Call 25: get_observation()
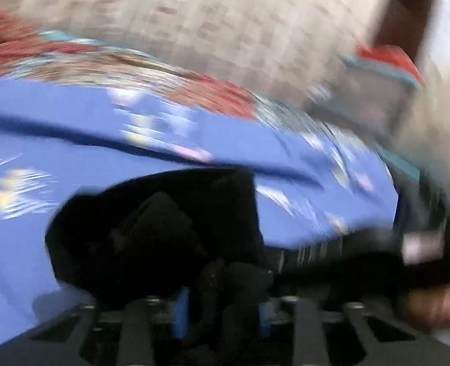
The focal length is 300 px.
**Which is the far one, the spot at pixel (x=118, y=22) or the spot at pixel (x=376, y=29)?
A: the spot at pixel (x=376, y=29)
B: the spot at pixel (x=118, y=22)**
A

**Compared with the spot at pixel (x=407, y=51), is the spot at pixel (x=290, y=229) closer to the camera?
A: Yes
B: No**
A

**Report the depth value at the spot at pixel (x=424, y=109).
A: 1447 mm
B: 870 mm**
B

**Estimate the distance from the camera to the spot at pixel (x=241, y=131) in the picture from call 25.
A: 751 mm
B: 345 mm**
A

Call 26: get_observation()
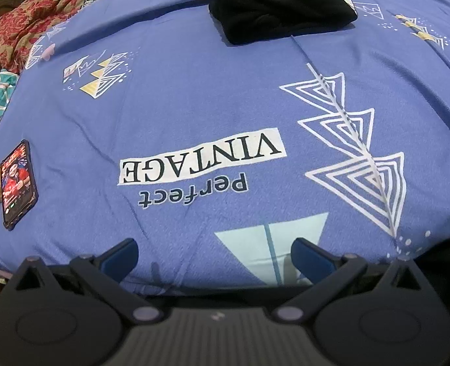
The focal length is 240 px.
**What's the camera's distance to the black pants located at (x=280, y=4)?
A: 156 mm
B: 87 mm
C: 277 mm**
C

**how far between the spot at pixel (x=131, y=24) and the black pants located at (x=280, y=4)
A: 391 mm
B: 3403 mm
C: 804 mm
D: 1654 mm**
A

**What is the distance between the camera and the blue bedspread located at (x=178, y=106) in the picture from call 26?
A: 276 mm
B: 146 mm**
A

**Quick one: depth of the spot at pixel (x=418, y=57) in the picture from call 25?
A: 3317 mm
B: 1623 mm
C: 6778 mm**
B

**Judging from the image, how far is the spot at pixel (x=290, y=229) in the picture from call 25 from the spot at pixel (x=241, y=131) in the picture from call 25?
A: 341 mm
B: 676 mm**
A

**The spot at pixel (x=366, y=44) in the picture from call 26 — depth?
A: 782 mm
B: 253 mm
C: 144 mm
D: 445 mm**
B

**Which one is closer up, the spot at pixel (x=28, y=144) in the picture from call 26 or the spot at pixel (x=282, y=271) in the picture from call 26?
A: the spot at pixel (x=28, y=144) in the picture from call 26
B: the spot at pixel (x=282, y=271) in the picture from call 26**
B

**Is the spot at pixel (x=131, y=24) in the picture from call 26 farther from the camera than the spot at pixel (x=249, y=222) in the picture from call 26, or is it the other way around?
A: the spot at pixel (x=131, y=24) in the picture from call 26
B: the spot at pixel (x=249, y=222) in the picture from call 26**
A

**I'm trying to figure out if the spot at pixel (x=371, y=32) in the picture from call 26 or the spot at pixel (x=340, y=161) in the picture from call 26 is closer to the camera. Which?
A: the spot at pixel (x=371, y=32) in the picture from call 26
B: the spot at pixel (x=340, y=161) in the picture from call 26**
B

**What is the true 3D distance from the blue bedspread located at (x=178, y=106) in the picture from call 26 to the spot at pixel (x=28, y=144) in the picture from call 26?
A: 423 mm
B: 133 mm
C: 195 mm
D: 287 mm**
D

